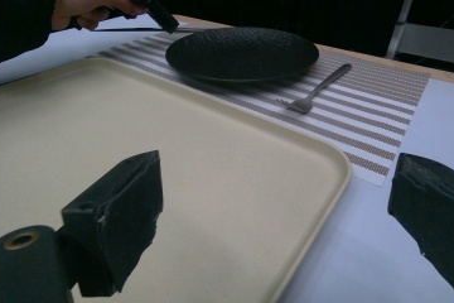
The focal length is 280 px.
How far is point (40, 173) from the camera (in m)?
0.218
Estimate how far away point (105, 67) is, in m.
0.371
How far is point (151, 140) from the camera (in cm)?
25.0
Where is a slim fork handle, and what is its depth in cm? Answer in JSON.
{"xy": [346, 67], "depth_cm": 38.1}
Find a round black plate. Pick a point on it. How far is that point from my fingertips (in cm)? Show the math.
Where the fingertips would meet: at (269, 167), depth ≈ 11.2 cm
Round black plate: at (236, 53), depth ≈ 40.5 cm
Forward = object depth - fingertip depth = 40.5 - 11.2 = 29.3 cm
Right of the fingertips ≈ -2.6 cm
Down from the fingertips ≈ -15.0 cm
Straight-line distance = √(forward² + right² + down²) = √(29.3² + (-2.6)² + (-15.0)²) = 33.0 cm
